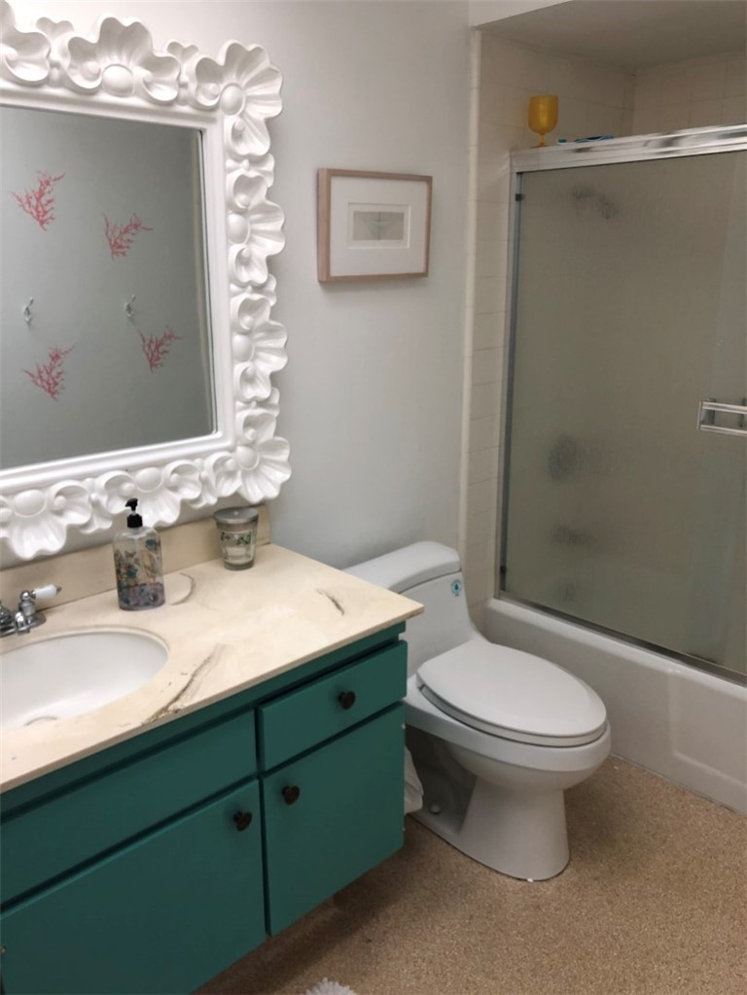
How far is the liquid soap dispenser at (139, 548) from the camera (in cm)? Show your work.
Endpoints: (131, 498), (143, 610)
Actual span ≈ 23.2 cm
Span in the image = √((143 − 131)² + (610 − 498)²) = 113 px
Focal length ≈ 810 px
Distance = focal length × actual span ÷ span in the image = 810 × 23.2 ÷ 113 = 166.3 cm
